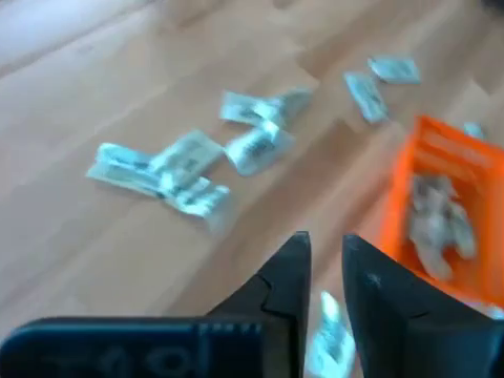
Is the pointing axis of your fingers within 2in of the orange tray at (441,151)? Answer yes or no.
no

How much further along its pointing direction must the tool tip go to reach the level of the orange tray (inches)? A rough figure will do.
roughly 9in

